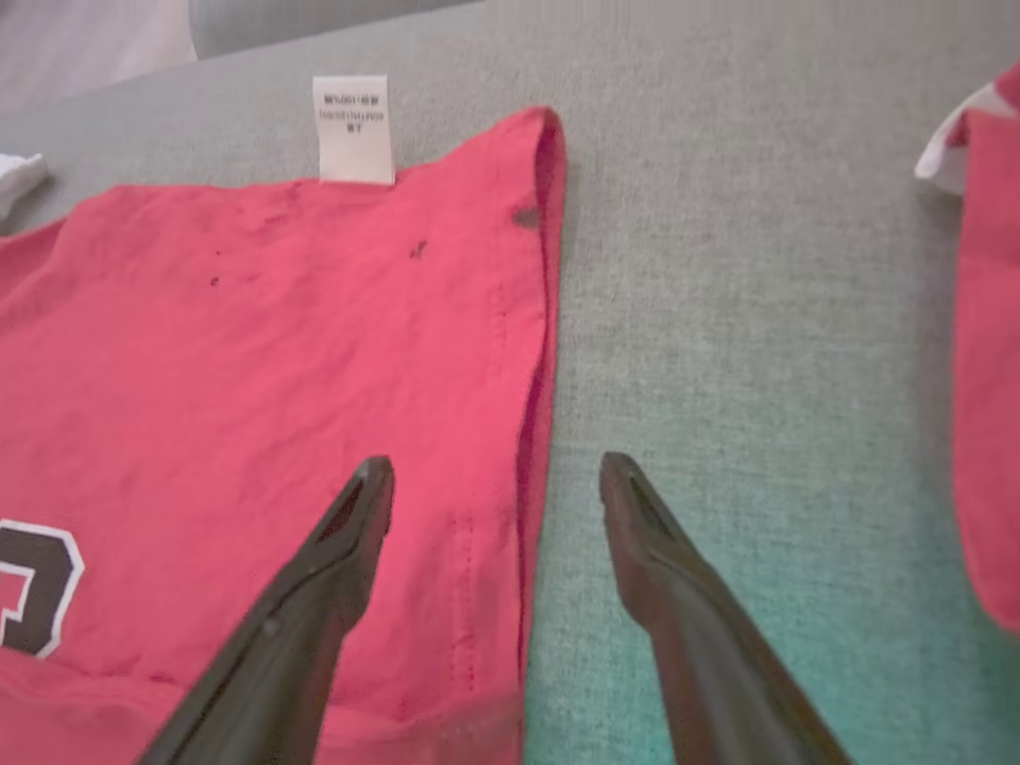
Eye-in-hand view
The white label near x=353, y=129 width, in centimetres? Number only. 2.7
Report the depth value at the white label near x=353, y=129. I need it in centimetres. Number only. 18.2
